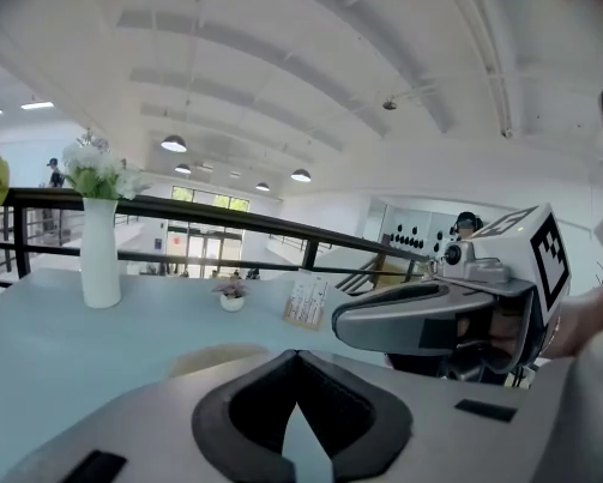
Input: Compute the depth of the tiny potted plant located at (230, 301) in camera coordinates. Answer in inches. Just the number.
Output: 16.1
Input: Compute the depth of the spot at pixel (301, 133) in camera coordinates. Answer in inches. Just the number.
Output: 170.5
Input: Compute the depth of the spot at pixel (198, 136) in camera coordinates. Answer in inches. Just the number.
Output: 174.2
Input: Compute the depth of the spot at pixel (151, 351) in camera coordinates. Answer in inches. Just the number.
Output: 8.1
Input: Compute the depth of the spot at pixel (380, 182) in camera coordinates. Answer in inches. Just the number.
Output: 165.1
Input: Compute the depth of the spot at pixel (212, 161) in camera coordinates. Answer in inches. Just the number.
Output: 217.0
